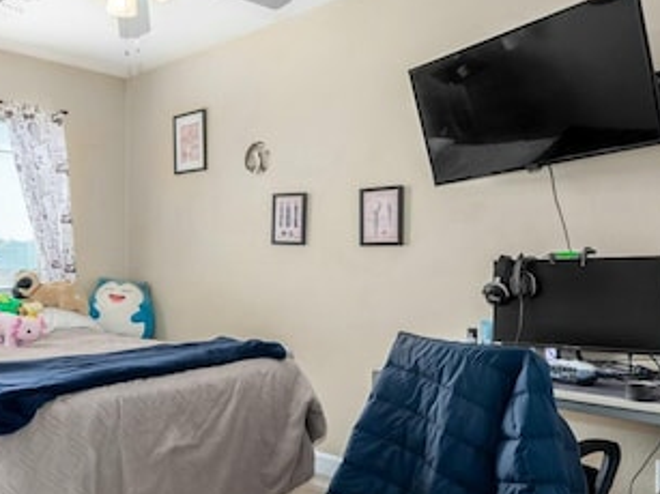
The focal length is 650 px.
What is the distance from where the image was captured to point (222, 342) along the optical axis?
309 cm

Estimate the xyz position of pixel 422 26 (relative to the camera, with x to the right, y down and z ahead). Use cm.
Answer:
(42, -108, 334)

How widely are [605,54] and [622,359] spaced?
3.91ft

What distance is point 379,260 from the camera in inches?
137

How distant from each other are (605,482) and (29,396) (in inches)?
70.2

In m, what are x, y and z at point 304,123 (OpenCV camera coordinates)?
(-0.17, -0.71, 3.79)

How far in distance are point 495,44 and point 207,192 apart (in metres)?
2.17

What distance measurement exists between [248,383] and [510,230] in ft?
4.38

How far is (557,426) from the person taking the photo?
1.96m

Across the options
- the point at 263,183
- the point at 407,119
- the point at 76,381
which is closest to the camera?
the point at 76,381

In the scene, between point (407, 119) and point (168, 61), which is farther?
point (168, 61)

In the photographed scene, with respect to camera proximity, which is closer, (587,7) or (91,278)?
(587,7)

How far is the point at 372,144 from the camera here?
3.51m

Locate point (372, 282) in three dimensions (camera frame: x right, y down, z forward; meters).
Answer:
(0.20, 0.19, 3.49)

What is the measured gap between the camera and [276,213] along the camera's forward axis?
12.8 feet

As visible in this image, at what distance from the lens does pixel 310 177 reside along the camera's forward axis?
12.3 feet

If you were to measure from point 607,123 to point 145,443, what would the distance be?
2.01 meters

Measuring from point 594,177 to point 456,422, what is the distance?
4.37 feet

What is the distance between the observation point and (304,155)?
3787 mm

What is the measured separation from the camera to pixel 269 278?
13.0ft

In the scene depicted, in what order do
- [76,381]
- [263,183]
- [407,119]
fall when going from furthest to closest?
[263,183] > [407,119] > [76,381]

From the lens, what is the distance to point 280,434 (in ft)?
9.35

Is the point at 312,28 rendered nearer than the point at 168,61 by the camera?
Yes
